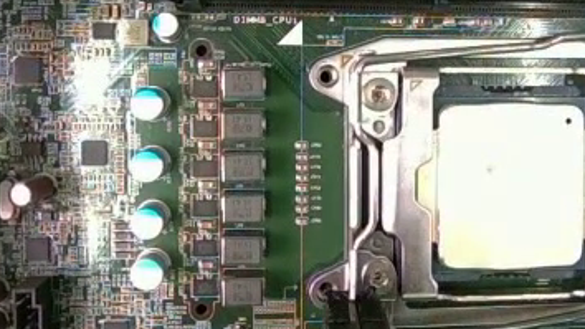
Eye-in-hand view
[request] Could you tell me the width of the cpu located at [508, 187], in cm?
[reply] 4.0
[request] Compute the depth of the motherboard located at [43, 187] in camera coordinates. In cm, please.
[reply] 16.3
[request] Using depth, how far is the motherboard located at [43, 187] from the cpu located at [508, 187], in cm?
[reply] 11.8
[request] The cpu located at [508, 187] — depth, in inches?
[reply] 6.7
